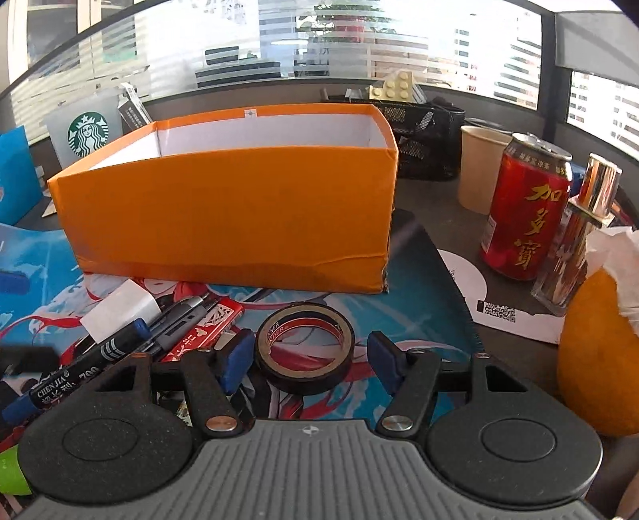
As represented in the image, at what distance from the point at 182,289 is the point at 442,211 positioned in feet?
0.91

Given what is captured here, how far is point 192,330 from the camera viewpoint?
0.17 m

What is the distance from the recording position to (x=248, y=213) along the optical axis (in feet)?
0.58

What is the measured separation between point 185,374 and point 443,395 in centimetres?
12.2

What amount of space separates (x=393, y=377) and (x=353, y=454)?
0.181 ft

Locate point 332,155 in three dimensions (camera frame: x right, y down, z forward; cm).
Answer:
(1.3, -5.9, 15.2)

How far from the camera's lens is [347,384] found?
0.15 meters

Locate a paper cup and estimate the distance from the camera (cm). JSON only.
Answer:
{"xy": [479, 167], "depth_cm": 27.3}

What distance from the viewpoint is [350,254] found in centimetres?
18.9

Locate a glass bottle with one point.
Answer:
(575, 239)

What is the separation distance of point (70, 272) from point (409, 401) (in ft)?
1.07

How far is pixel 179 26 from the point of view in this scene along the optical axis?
359 mm

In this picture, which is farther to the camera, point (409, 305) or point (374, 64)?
point (374, 64)

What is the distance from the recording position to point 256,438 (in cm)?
5.0

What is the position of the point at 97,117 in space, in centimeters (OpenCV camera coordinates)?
(-31.3, -22.0, 32.1)

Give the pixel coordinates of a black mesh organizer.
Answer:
(423, 135)

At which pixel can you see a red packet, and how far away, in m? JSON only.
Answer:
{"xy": [204, 332], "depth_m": 0.172}

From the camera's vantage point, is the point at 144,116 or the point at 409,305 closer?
the point at 409,305

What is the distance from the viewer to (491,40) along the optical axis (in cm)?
31.3

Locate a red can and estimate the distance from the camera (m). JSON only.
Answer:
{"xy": [523, 211], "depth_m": 0.174}

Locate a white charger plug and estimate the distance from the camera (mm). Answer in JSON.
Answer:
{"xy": [120, 314], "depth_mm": 167}

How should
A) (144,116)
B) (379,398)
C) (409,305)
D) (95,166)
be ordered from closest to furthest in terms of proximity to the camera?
1. (379,398)
2. (409,305)
3. (95,166)
4. (144,116)

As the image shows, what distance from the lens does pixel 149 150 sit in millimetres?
328
